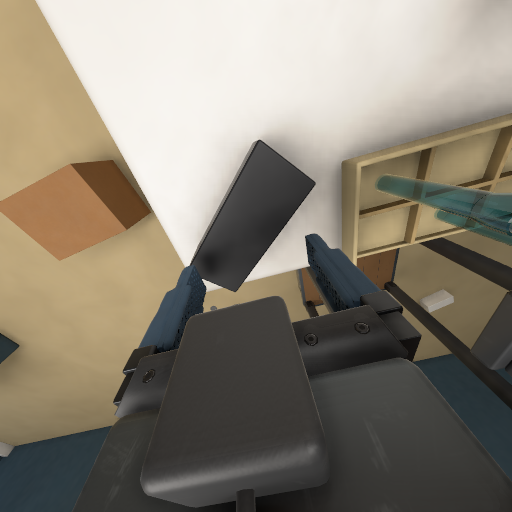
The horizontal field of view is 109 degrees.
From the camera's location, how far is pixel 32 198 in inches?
25.45

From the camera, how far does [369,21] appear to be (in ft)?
0.45

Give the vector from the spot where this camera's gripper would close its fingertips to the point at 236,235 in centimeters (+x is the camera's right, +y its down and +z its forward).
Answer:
(-1.4, -2.5, 0.1)

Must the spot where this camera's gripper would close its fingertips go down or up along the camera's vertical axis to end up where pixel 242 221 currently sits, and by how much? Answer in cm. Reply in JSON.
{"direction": "up", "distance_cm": 3.6}

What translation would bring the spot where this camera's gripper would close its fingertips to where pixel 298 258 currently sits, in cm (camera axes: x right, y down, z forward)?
(6.0, -0.3, 8.4)

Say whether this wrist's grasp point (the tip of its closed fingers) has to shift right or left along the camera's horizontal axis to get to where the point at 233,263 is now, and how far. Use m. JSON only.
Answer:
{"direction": "left", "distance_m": 0.019}

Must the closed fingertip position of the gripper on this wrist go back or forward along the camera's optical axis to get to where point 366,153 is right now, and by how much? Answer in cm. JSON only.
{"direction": "forward", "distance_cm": 2.6}

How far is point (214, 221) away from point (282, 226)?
5.8cm

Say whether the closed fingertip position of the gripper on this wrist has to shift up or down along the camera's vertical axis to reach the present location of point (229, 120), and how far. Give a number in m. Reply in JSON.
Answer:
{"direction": "up", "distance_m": 0.127}

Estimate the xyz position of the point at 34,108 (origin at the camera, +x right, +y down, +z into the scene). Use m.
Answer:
(-0.860, -0.573, 0.703)

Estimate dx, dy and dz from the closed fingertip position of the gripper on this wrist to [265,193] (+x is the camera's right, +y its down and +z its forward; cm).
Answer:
(1.0, -5.6, -1.5)

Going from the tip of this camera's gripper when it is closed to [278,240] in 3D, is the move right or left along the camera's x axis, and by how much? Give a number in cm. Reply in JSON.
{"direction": "right", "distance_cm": 3.1}

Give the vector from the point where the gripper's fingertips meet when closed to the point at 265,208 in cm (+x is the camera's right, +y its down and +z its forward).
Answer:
(1.1, -4.6, -0.9)

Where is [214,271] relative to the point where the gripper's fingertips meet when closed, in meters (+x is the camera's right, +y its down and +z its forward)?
(-0.038, 0.009, 0.018)

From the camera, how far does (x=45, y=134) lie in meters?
0.74

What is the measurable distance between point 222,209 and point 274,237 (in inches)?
2.02

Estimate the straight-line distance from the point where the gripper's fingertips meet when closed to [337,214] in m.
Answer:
0.13

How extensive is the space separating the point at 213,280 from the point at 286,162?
0.12m

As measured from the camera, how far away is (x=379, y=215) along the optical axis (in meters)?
0.21

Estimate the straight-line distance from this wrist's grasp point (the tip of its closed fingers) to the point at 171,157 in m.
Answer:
0.13
